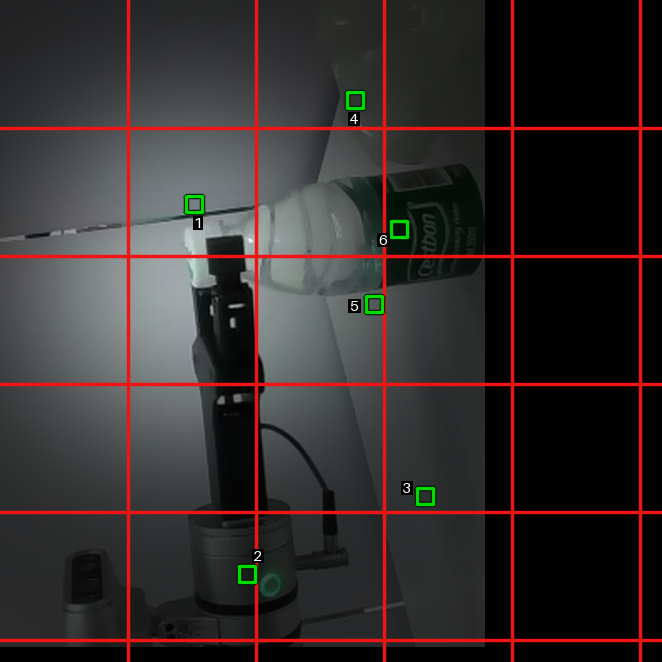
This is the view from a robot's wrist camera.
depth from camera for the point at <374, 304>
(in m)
That's 0.834 m.
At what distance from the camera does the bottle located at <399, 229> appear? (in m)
About 0.511 m.
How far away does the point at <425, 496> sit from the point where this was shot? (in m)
I'd say 0.764 m.
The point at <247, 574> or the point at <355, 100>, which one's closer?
The closer one is the point at <247, 574>.
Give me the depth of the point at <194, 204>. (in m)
It's roughly 0.995 m from the lens.
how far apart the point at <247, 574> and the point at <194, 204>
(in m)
About 0.522 m, straight-line.
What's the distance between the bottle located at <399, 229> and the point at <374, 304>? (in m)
It comes to 0.326 m.
